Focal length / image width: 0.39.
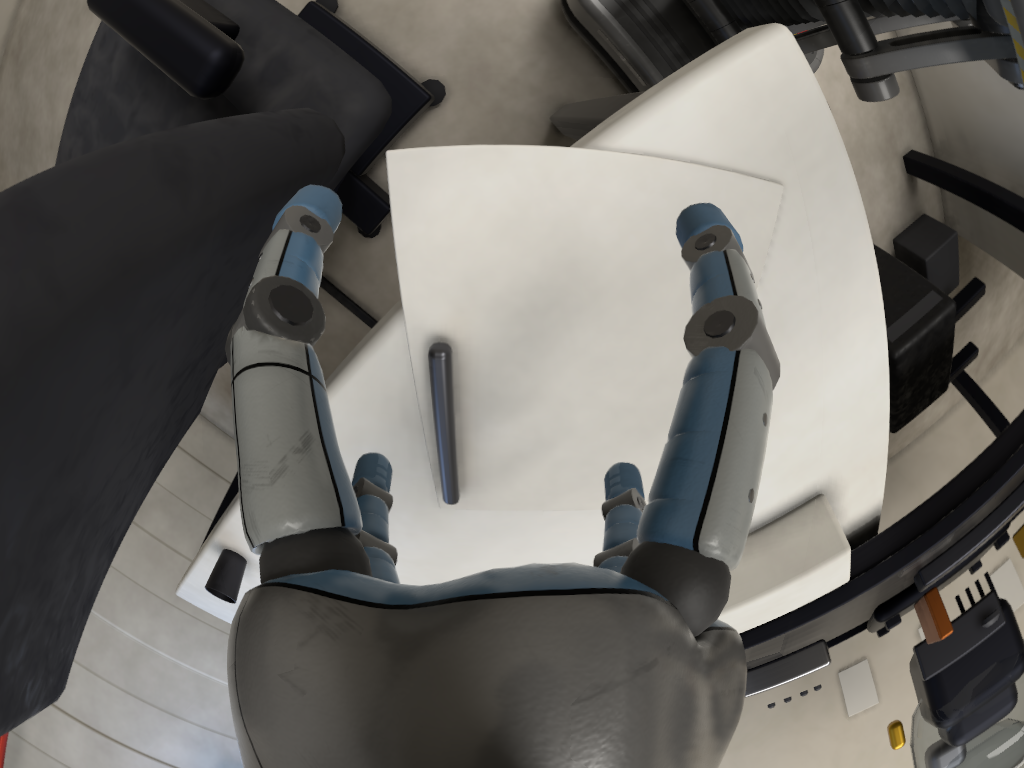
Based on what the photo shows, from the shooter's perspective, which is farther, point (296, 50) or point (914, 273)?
point (914, 273)

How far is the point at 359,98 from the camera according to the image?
0.315 meters

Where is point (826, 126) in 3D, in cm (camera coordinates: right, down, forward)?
(18.3, -15.0, 14.4)

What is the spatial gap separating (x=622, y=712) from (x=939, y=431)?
297.6cm

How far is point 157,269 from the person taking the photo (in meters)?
0.116

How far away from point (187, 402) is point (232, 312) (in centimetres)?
13.5

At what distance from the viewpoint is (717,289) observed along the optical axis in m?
0.066

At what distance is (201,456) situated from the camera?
4.264 feet

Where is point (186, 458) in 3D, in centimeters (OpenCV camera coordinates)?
(-135.0, 30.9, 123.5)

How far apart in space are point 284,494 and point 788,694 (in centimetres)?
259.2

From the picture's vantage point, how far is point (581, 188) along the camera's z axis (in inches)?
7.16

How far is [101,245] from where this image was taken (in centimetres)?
7.8

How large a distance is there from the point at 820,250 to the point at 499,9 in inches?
34.73

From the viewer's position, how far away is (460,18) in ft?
2.019

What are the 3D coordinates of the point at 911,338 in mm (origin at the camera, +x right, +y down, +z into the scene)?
(1036, -118, 649)

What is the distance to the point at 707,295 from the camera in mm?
67

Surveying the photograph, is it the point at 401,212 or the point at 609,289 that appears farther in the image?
the point at 609,289

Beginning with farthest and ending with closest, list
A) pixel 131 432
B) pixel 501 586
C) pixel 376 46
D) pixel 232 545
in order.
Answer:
pixel 376 46 → pixel 232 545 → pixel 131 432 → pixel 501 586

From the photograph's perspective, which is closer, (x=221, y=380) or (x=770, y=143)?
(x=770, y=143)

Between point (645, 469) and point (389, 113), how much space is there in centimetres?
45.1

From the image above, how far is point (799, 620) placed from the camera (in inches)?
16.46

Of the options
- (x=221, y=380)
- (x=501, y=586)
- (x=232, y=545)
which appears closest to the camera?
(x=501, y=586)

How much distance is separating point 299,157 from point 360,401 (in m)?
0.181
